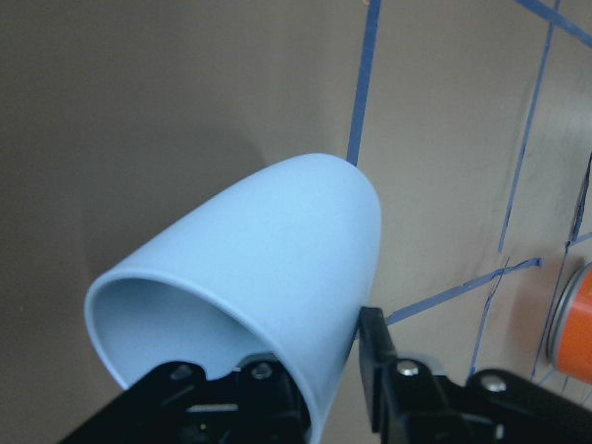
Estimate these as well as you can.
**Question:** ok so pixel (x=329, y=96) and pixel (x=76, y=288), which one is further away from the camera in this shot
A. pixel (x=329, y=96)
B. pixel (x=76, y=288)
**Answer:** A.

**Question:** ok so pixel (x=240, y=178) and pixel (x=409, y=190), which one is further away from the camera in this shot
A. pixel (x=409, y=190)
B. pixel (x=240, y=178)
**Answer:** A.

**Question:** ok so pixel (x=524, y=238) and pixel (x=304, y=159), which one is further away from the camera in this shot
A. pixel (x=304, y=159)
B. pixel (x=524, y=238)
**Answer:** B.

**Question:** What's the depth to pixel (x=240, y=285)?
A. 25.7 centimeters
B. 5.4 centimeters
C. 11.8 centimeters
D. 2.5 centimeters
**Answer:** C.

